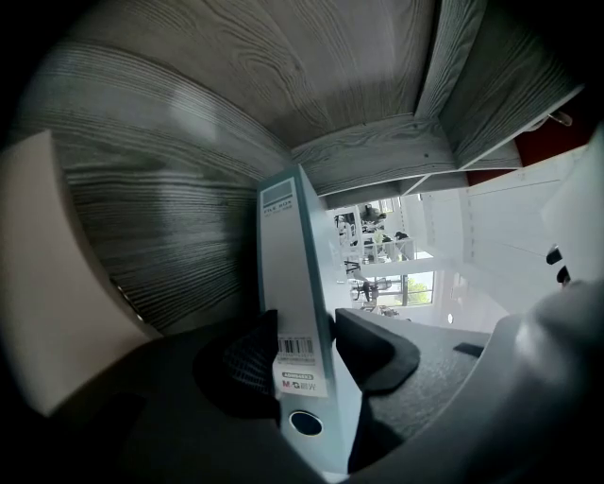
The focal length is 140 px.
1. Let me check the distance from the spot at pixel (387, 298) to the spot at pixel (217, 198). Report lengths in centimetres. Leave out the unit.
545.3
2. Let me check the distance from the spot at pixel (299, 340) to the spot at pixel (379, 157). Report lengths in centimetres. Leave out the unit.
31.0
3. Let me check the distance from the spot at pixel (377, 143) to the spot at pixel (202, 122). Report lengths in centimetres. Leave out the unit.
28.8
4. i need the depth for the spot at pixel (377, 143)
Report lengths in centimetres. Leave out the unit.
23.0
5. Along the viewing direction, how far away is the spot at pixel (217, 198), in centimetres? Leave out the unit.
13.2
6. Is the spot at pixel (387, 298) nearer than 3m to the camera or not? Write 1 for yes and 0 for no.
0
